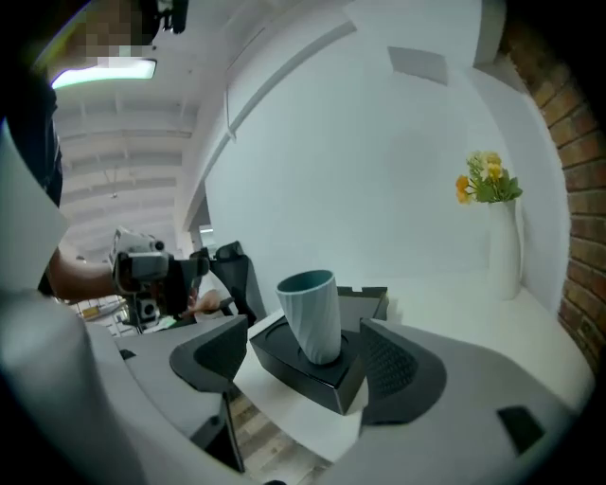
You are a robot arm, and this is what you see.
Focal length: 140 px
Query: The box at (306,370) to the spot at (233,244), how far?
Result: Roughly 51.9 inches
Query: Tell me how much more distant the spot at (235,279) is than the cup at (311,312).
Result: Roughly 44.3 inches
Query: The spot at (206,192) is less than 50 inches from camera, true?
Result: Nope
